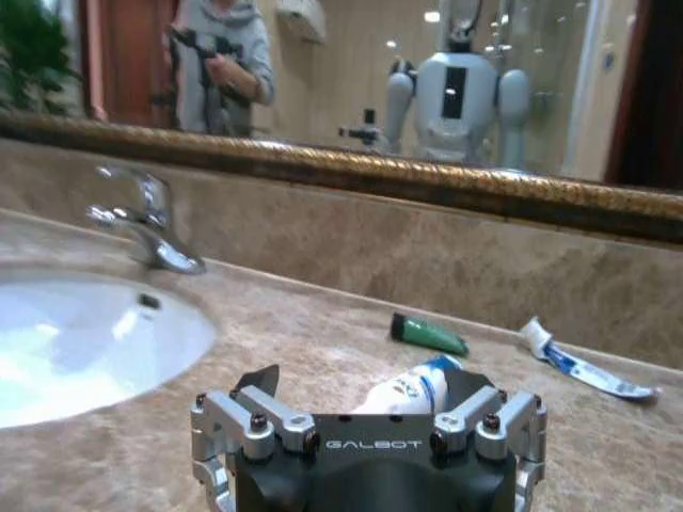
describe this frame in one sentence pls A black and silver gripper is over a brown marbled bathroom counter with a white sink, a faucet and a few tubes lying around, and a mirror behind shows a person and a white robot.
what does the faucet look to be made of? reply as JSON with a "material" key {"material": "chrome-plated metal"}
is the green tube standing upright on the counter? No, the green tube is lying on its side.
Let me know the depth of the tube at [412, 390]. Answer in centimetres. 28.9 cm.
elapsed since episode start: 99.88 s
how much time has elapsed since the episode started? 99.88 s
